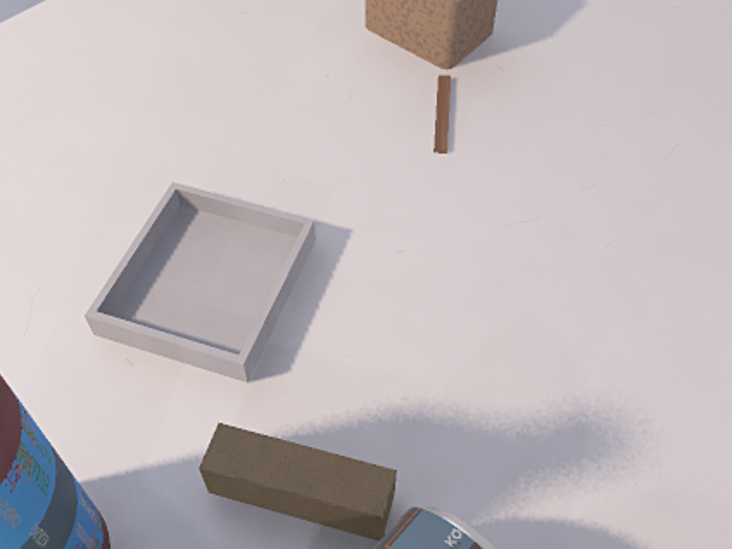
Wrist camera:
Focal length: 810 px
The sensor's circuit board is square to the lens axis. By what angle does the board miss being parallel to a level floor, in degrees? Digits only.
35
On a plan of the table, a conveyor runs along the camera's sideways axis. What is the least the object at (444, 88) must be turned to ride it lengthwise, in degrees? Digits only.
85
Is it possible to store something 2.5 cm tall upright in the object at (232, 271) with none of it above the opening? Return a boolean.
false
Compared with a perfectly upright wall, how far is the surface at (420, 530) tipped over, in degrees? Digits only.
52
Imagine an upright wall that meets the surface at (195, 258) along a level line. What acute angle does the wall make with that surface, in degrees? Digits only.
90
